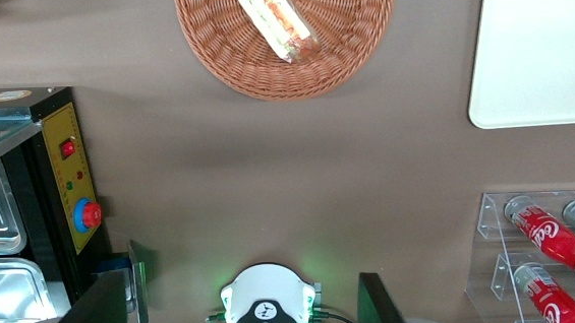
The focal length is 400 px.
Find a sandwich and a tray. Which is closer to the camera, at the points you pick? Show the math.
Sandwich: pixel (274, 12), depth ≈ 49.7 cm
Tray: pixel (541, 37), depth ≈ 59.2 cm
Comparison: 49.7 < 59.2
Closer: sandwich
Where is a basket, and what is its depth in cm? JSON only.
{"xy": [221, 56], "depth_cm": 58.0}
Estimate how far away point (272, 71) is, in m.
0.599
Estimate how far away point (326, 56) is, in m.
0.593
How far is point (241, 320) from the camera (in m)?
0.659
